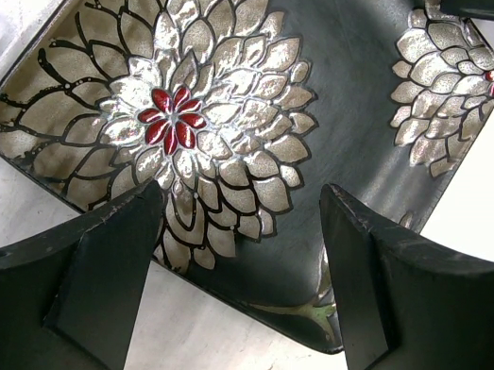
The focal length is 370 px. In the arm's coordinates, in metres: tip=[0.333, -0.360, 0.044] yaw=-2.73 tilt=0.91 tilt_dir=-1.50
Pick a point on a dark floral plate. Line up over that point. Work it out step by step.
Dark floral plate: pixel (215, 63)
Spot straight below the gripper: (220, 184)
Error right in the picture ≈ -0.002 m
Error up in the picture ≈ 0.055 m
Picture right, in the arm's axes = (cos(yaw), sin(yaw)) = (cos(-2.73), sin(-2.73)) = (-0.916, -0.400)
Picture up, in the arm's axes = (-sin(yaw), cos(yaw)) = (0.400, -0.916)
Move = error right × picture right + error up × picture up = -0.002 × (-0.916, -0.400) + 0.055 × (0.400, -0.916) = (0.024, -0.050) m
New position = tip + move = (0.333, -0.360) + (0.024, -0.050) = (0.357, -0.410) m
Length of the move = √(0.024² + (-0.050)²) = 0.055 m
Lined up before moving (within 0.02 m)? 0.055 ≥ 0.02, so no
